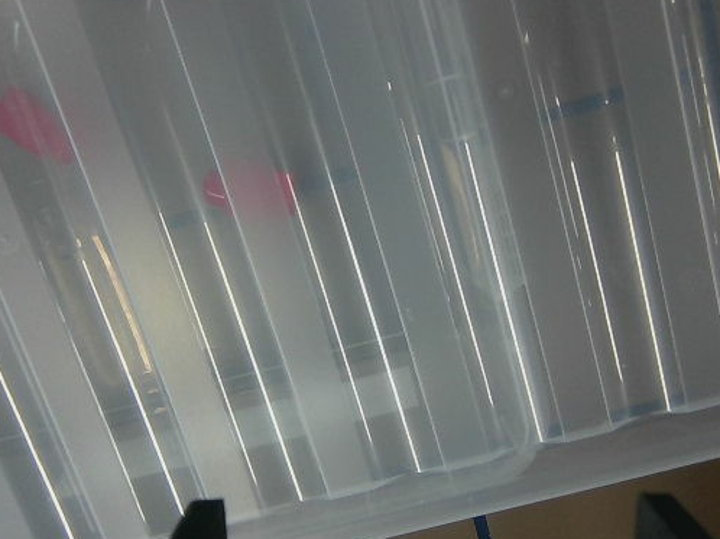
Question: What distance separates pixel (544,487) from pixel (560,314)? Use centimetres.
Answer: 9.0 centimetres

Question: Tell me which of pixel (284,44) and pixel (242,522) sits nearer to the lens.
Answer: pixel (284,44)

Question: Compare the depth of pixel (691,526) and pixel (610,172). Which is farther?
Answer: pixel (610,172)

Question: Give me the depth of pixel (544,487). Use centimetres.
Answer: 33.8 centimetres

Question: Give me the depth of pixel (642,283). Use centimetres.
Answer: 31.9 centimetres

